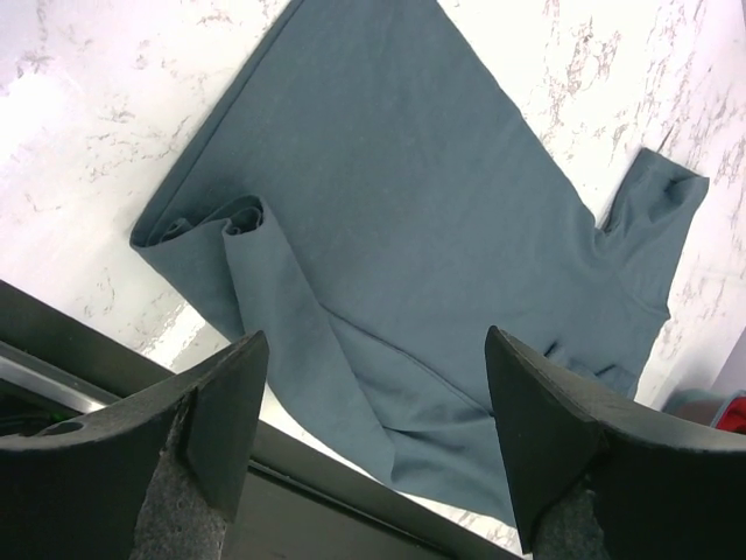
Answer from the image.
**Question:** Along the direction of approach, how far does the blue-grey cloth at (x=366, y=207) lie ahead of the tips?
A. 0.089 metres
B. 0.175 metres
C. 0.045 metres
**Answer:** B

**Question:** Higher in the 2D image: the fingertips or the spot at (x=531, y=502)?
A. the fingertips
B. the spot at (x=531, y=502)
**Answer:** A

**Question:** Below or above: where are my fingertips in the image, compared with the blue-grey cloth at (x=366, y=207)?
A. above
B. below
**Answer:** B

